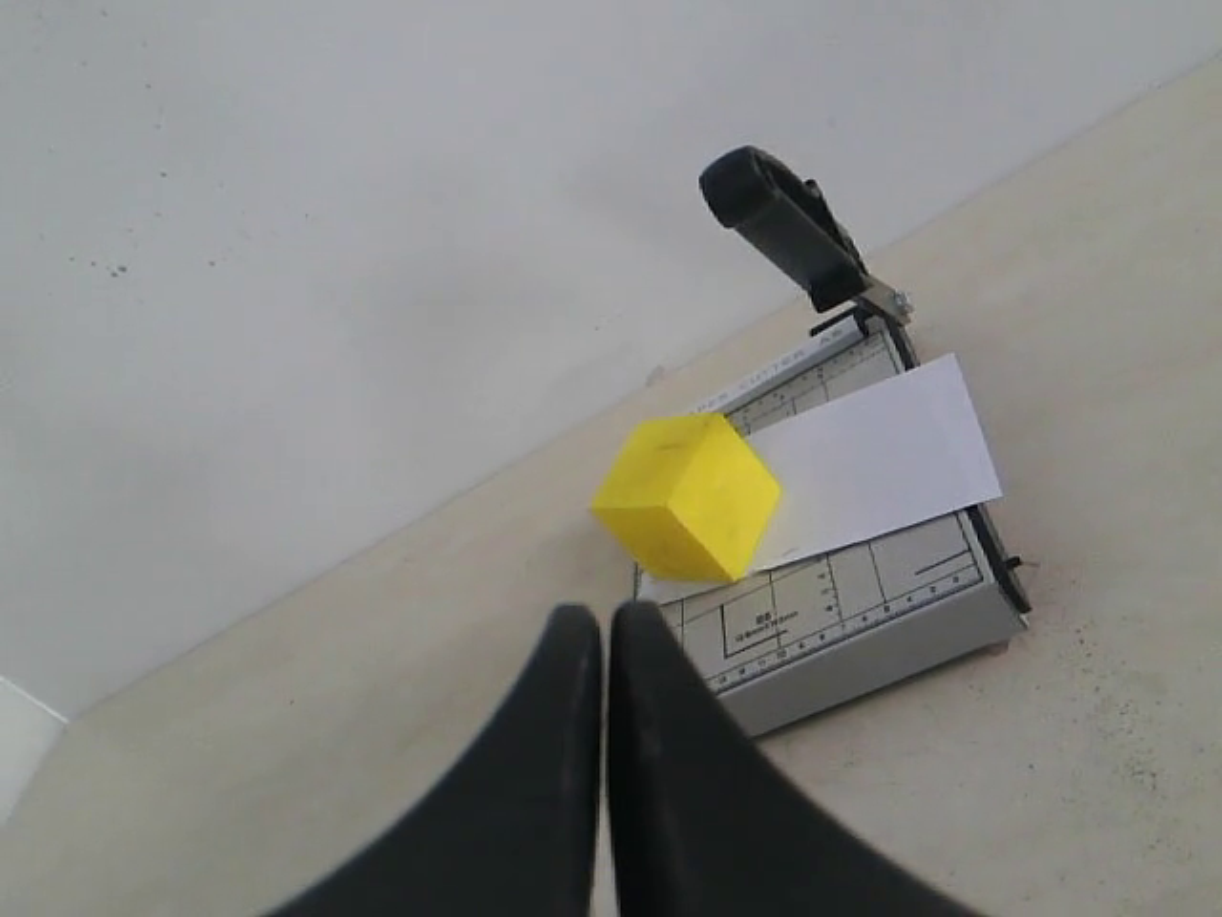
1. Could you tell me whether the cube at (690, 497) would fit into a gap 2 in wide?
No.
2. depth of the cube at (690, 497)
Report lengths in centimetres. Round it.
44 cm.
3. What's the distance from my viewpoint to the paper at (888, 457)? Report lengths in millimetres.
454 mm.
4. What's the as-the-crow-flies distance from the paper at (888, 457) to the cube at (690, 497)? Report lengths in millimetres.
99 mm.
